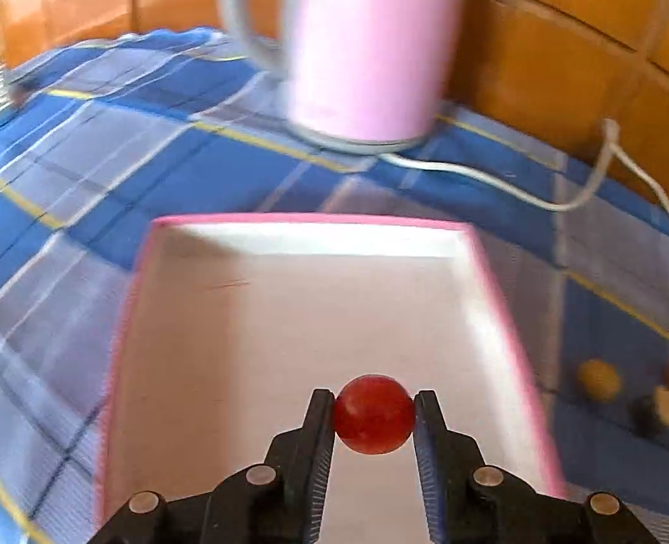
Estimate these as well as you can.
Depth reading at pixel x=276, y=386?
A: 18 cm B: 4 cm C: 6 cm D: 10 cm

A

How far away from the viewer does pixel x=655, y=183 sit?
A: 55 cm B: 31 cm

B

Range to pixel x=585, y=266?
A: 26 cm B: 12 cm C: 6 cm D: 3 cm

A

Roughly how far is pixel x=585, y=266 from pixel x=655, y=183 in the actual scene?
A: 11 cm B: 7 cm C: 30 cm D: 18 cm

D

